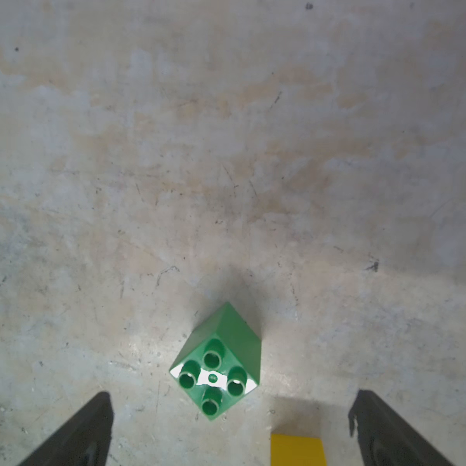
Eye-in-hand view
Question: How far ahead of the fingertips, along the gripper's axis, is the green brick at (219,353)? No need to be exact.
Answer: 0.02 meters.

